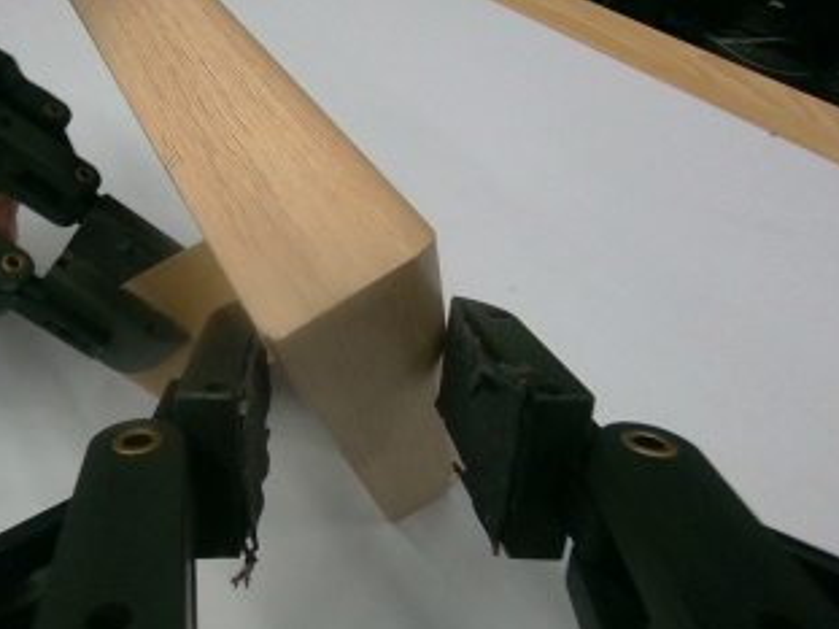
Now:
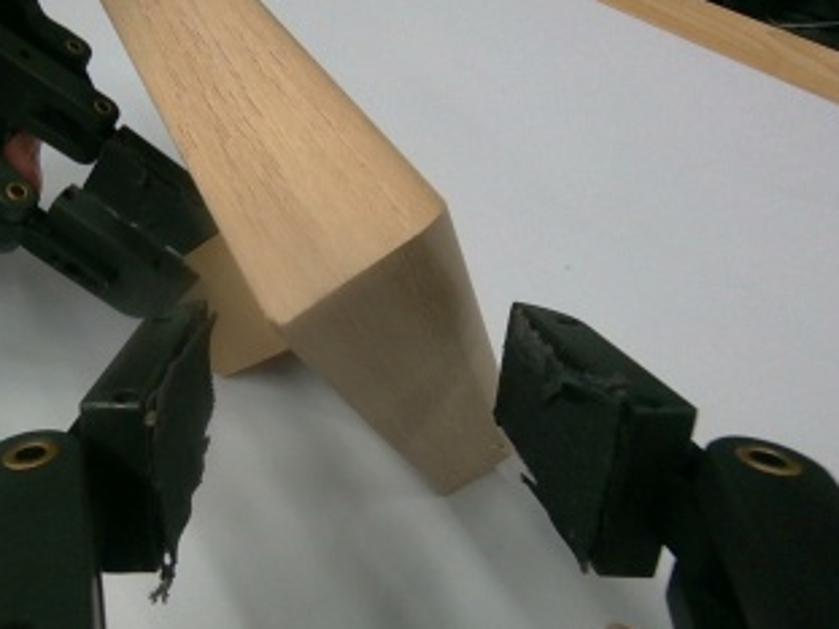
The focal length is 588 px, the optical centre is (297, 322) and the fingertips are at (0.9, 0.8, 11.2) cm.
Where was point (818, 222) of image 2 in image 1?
[746, 244]
